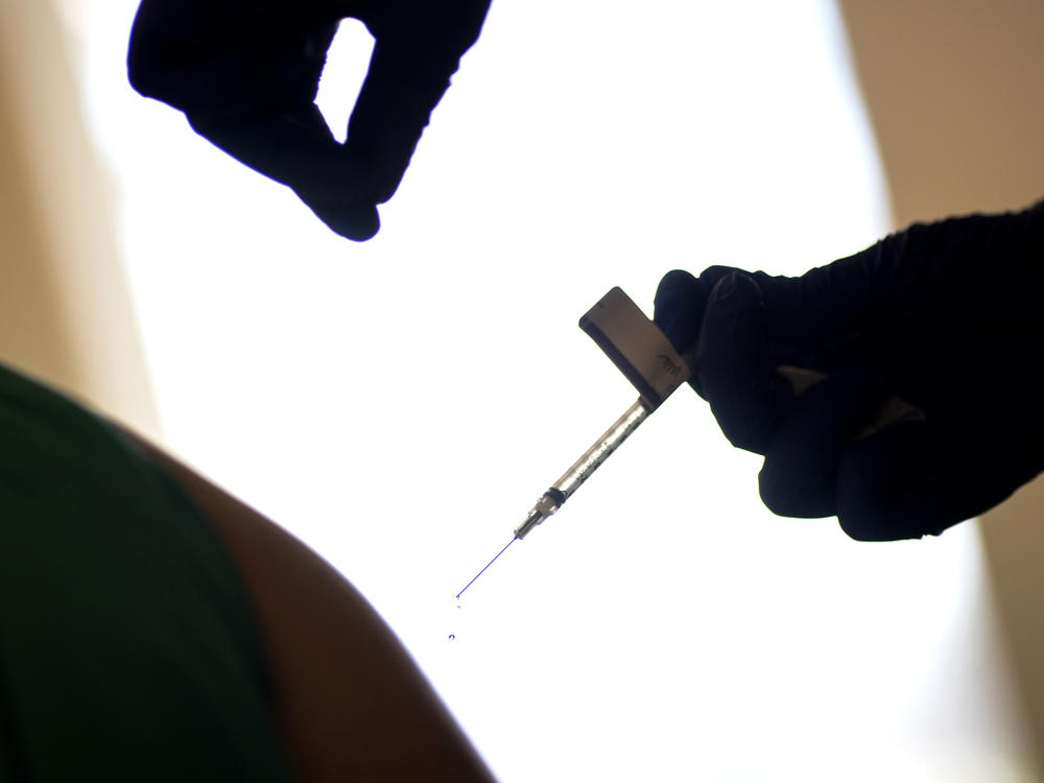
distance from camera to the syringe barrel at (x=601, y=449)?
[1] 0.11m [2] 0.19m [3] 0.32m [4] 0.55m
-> 3
